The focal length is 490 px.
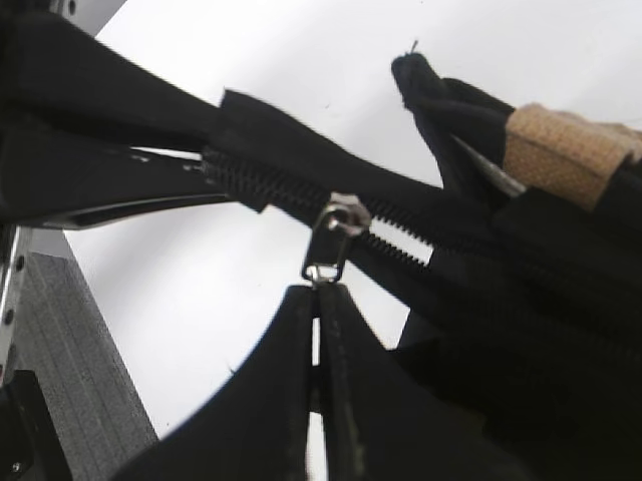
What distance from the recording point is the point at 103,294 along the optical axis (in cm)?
43.3

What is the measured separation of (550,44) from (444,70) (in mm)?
62

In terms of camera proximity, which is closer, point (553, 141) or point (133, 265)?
point (553, 141)

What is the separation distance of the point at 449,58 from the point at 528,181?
235 millimetres

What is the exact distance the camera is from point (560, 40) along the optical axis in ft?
0.955

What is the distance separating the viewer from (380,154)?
0.333 metres

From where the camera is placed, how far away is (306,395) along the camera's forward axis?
78 millimetres

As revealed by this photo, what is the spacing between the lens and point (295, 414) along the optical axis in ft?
0.225

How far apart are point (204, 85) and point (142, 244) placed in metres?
0.146

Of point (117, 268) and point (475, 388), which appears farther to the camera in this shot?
point (117, 268)

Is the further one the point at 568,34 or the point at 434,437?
the point at 568,34

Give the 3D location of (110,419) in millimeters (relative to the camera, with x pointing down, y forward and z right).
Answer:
(525, 1320, -564)

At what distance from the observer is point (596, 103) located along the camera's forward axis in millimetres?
275

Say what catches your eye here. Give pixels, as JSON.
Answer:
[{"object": "zipper", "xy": [344, 218]}]

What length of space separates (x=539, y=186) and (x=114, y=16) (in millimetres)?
518

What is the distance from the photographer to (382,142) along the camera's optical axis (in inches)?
13.13

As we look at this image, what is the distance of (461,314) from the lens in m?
0.115

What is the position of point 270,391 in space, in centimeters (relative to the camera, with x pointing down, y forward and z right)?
(2.6, 7.5, -0.8)
